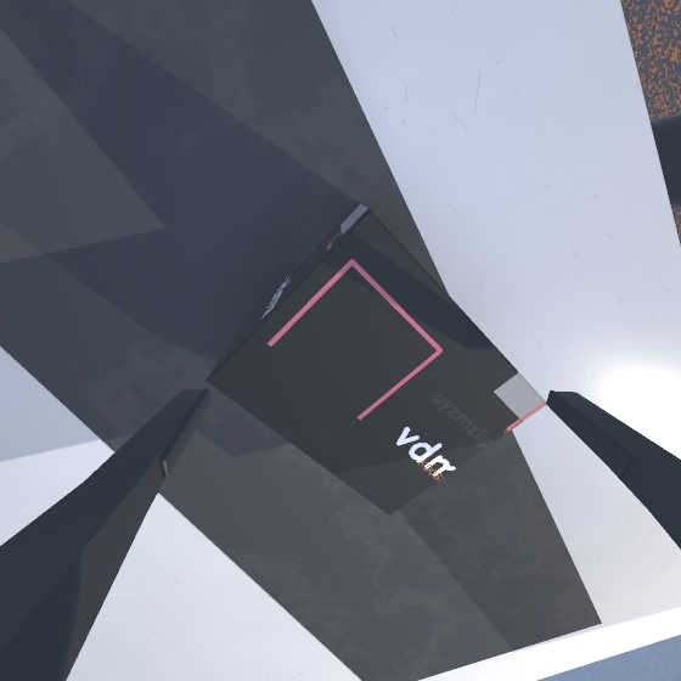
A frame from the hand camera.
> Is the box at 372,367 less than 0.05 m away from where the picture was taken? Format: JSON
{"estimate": false}
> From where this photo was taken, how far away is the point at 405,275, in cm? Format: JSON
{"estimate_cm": 10.8}
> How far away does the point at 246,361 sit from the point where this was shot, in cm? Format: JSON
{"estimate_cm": 11.9}
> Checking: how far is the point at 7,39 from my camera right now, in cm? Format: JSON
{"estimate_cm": 13.3}
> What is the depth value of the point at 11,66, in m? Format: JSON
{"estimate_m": 0.137}
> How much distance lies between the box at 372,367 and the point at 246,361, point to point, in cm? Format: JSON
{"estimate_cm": 4.4}
